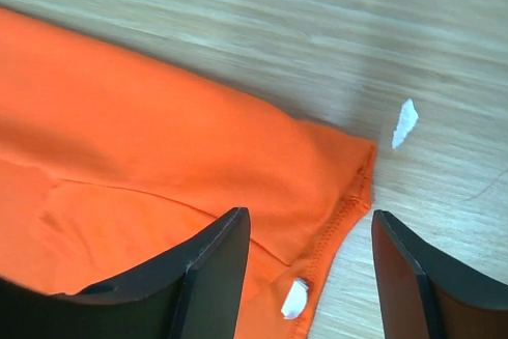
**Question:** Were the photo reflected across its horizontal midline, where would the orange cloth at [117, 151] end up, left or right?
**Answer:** Left.

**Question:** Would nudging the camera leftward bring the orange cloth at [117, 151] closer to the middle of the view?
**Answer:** Yes.

